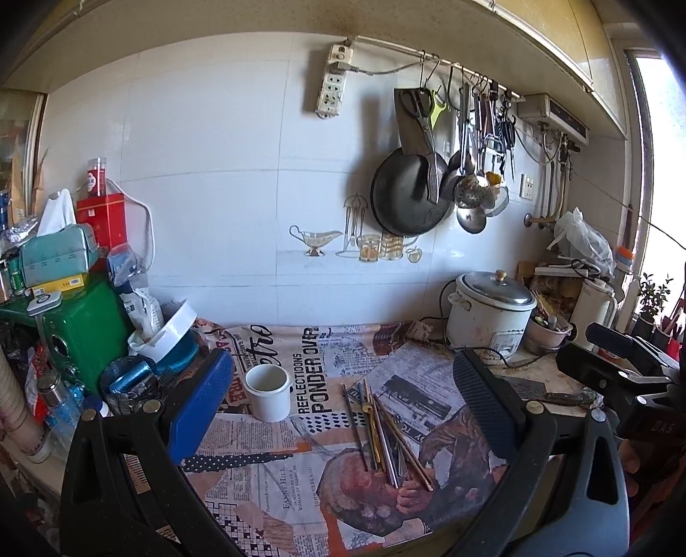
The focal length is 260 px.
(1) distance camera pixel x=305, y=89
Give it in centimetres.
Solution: around 51.9 centimetres
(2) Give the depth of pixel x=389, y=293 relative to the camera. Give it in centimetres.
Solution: around 76.9 centimetres
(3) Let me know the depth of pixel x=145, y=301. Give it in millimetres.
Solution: around 450 millimetres
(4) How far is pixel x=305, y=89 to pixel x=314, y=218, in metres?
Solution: around 0.336 metres
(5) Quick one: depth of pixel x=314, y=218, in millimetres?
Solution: around 645 millimetres
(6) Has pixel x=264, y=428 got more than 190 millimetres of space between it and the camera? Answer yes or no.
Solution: yes
